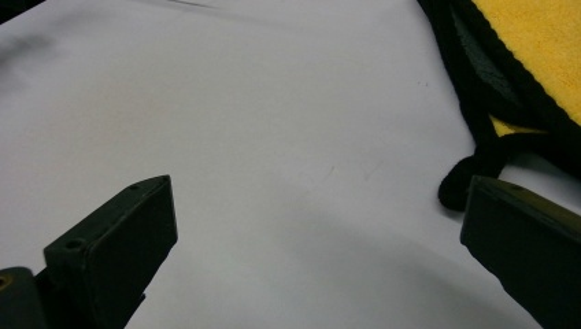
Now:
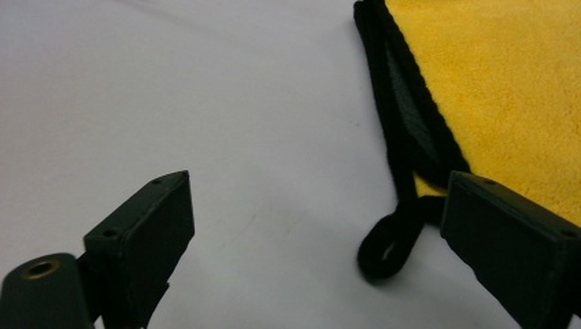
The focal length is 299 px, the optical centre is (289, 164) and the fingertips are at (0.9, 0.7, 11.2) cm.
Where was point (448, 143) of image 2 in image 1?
[528, 83]
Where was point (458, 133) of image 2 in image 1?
[539, 74]
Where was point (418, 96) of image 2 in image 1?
[490, 47]
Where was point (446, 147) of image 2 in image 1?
[525, 87]
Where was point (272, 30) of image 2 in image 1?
[333, 17]
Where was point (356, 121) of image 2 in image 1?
[425, 81]
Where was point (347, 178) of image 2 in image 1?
[420, 130]
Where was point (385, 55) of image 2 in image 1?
[451, 17]
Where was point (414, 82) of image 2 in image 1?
[485, 36]
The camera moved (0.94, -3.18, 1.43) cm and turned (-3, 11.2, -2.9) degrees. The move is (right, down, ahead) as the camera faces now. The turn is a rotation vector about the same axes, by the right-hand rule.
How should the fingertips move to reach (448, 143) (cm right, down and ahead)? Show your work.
Match in image 1: (528, 83)
Lens distortion: small
With the camera's turn undone = (528, 83) rotated by (3, -11.2, 2.9) degrees = (450, 87)
Parallax in y = 87 − 143 = -56 px
Pixels from centre = 87 − 164 = -77 px
Depth = (focal length × move down − pixels from centre × move ahead) / parallax = (299 × (-3.18) − (-77) × 1.43) / (-56) = (-950.82 − (-110.11)) / (-56) = -840.71 / (-56) = 15.0 cm
Right of the camera = (x − centre x) × depth / focal length = (448 − 289) × 15.0 / 299 = 8.0 cm
Down from the camera = (y − centre y) × depth / focal length = (143 − 164) × 15.0 / 299 = -1.1 cm
Offset = (right, down, depth) − fingertips = (8.0, -1.1, 15.0) − (0.9, 0.7, 11.2) = (7.1, -1.8, 3.8) cm
Is that point where the fingertips would close? no
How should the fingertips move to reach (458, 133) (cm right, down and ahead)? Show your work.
Match in image 1: (539, 74)
Lens distortion: small
With the camera's turn undone = (539, 74) rotated by (3, -11.2, 2.9) degrees = (459, 79)
Parallax in y = 79 − 133 = -54 px
Pixels from centre = 79 − 164 = -85 px
Depth = (focal length × move down − pixels from centre × move ahead) / parallax = (299 × (-3.18) − (-85) × 1.43) / (-54) = (-950.82 − (-121.55)) / (-54) = -829.27 / (-54) = 15.4 cm
Right of the camera = (x − centre x) × depth / focal length = (458 − 289) × 15.4 / 299 = 8.7 cm
Down from the camera = (y − centre y) × depth / focal length = (133 − 164) × 15.4 / 299 = -1.6 cm
Offset = (right, down, depth) − fingertips = (8.7, -1.6, 15.4) − (0.9, 0.7, 11.2) = (7.8, -2.3, 4.2) cm
Is that point where the fingertips would close? no
